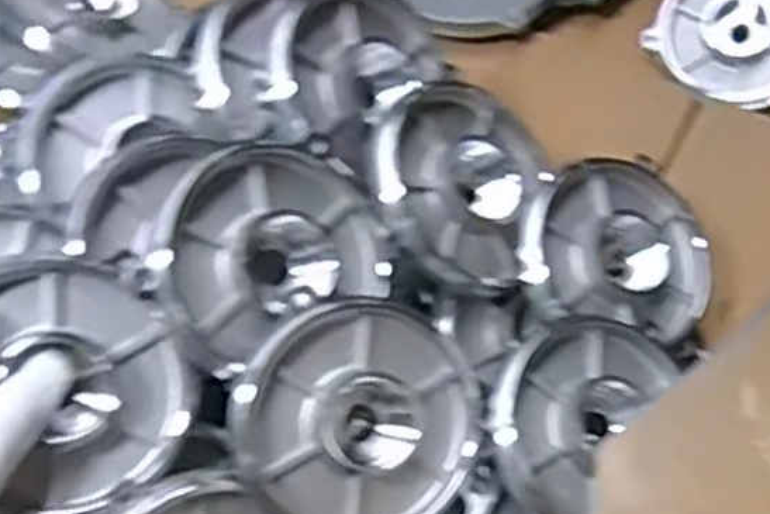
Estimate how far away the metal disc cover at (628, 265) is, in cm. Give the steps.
Opposite edges: (521, 256), (712, 256)
Physical span ≈ 10.3 cm
Span in pixels = 712 − 521 = 191 px
Focal length ≈ 1050 px
Distance = focal length × physical span ÷ span in pixels = 1050 × 10.3 ÷ 191 = 56.6 cm
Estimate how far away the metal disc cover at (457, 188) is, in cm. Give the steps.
Opposite edges: (457, 81), (457, 293)
Physical span ≈ 10.8 cm
Span in pixels = 293 − 81 = 212 px
Distance = focal length × physical span ÷ span in pixels = 1050 × 10.8 ÷ 212 = 53.5 cm
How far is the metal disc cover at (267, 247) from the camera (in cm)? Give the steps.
Opposite edges: (157, 302), (367, 197)
Physical span ≈ 10.5 cm
Span in pixels = √((367 − 157)² + (302 − 197)²) = 235 px
Distance = focal length × physical span ÷ span in pixels = 1050 × 10.5 ÷ 235 = 46.9 cm
